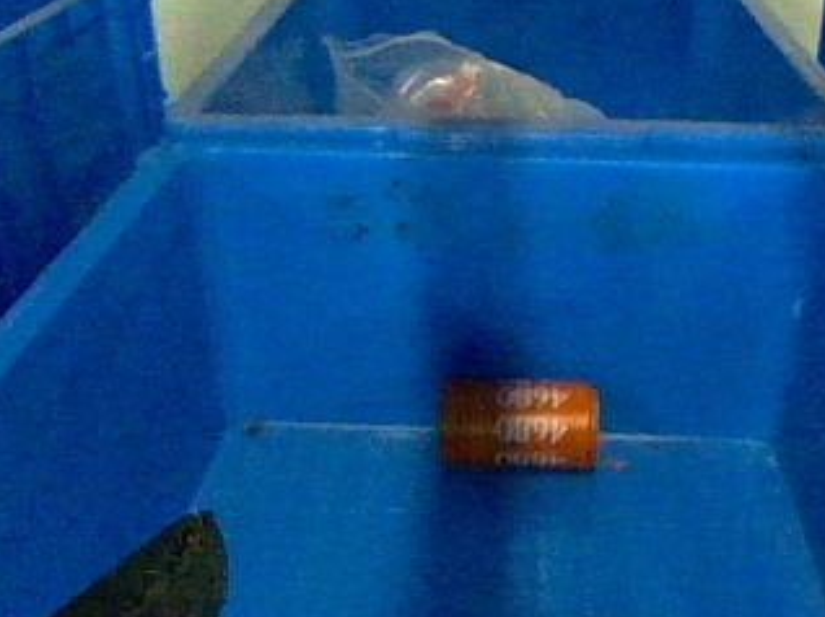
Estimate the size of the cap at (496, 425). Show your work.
Real size ≈ 7.9 cm
Edge pixels: (439, 425), (600, 425)
Size in the image = 600 - 439 = 161 px
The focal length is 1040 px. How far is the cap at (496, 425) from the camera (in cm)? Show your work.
Depth = focal length × real size / size in the image = 1040 × 7.9 / 161 = 51.0 cm
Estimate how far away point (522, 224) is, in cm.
49.9
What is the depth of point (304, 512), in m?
0.498
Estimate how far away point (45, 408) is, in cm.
34.3
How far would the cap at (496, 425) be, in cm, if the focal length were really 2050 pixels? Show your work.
Depth = focal length × real size / size in the image = 2050 × 7.9 / 161 = 100.6 cm
